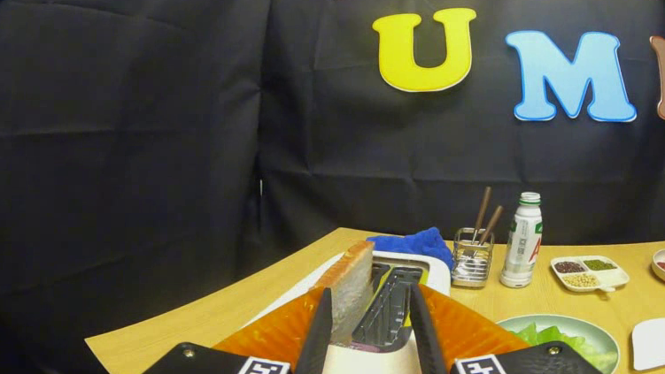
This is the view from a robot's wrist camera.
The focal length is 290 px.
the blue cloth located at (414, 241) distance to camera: 56.5 centimetres.
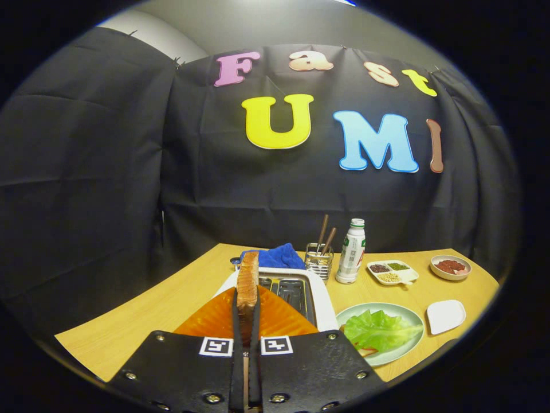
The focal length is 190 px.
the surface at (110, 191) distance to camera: 55.9 centimetres.
